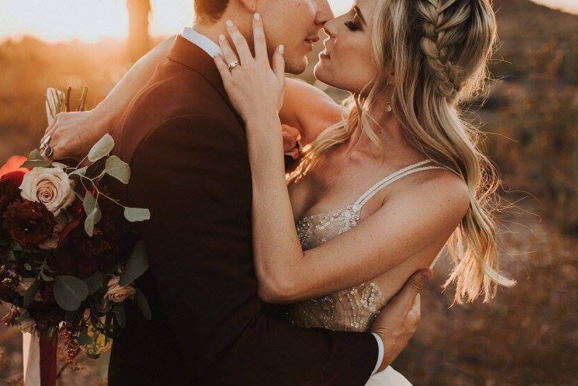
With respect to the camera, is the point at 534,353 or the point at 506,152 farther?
the point at 506,152

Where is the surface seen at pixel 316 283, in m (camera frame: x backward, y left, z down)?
(-2.20, -0.08, 0.29)

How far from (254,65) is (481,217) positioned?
1.07 meters

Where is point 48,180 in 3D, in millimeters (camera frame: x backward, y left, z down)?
(-1865, 661, -34)

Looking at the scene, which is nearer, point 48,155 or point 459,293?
point 48,155

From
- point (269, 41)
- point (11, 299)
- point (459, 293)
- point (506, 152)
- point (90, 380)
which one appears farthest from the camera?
point (506, 152)

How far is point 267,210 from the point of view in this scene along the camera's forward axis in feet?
6.79

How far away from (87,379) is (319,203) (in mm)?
3848

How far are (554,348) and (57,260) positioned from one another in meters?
4.64

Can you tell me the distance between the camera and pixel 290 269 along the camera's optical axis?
6.89ft

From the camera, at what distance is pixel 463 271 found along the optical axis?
2.90m

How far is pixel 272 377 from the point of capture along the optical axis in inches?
77.7

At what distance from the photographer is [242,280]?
1938 millimetres

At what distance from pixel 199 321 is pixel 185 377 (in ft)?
1.02

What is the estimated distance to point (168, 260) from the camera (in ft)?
6.19

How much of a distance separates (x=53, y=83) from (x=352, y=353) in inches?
717

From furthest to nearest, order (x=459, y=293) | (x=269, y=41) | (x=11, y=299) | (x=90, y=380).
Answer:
(x=90, y=380)
(x=459, y=293)
(x=269, y=41)
(x=11, y=299)

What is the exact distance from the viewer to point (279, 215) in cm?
207

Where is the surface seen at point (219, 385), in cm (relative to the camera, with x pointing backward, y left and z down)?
(-208, 21, 58)

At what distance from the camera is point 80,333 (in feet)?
6.72

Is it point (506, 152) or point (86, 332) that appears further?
point (506, 152)

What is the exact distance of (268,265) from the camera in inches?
82.0

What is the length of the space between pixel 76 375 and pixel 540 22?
553 inches
